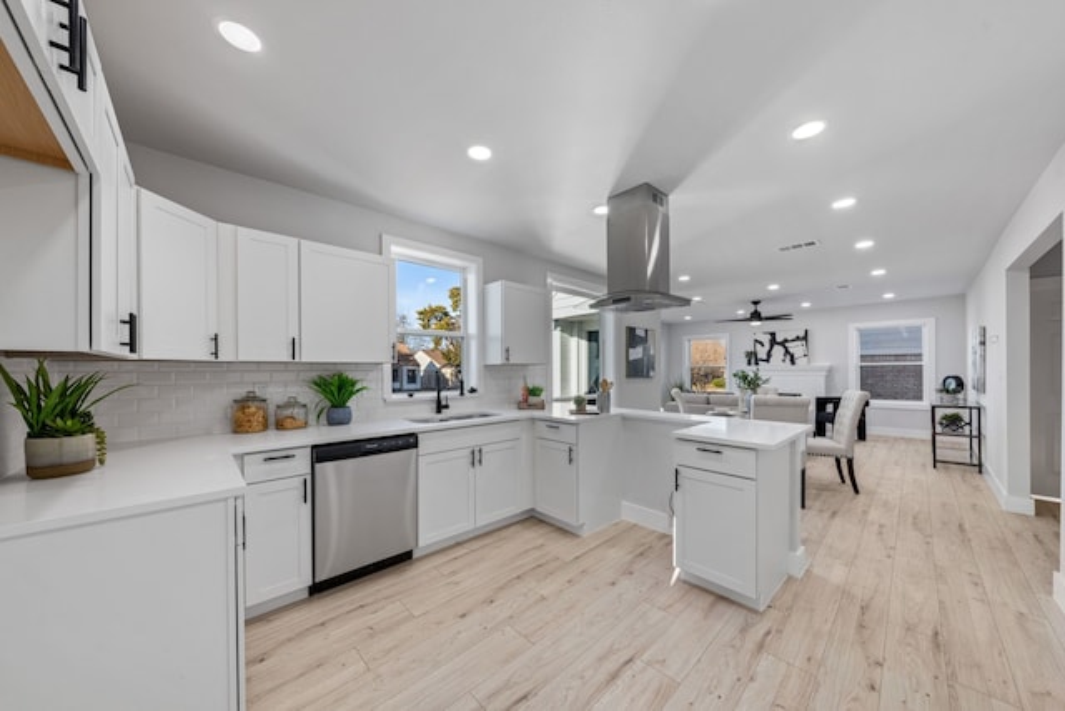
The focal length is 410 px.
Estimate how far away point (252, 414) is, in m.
2.57
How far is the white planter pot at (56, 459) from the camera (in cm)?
145.0
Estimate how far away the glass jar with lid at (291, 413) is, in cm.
268.4
